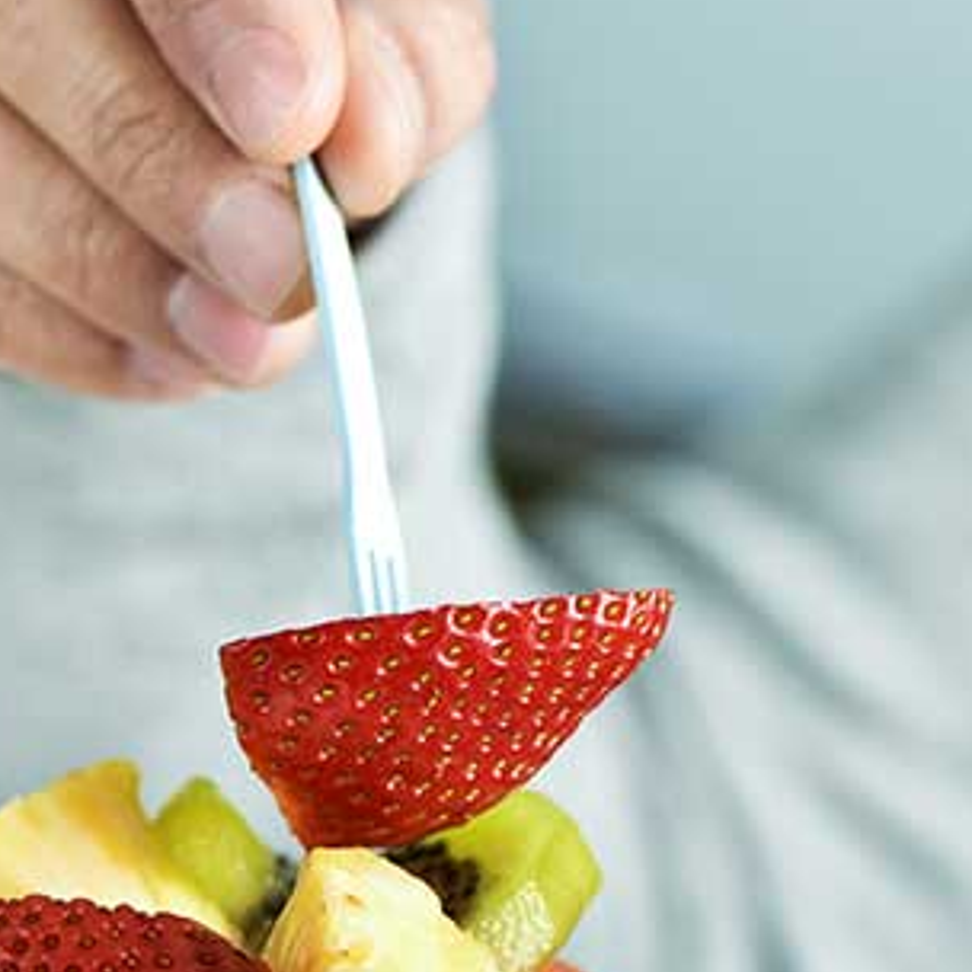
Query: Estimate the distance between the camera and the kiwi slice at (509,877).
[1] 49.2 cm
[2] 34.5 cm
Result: [1] 49.2 cm
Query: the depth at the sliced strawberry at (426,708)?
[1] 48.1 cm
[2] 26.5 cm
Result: [1] 48.1 cm
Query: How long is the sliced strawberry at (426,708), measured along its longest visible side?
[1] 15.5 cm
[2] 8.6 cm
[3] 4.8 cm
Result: [3] 4.8 cm
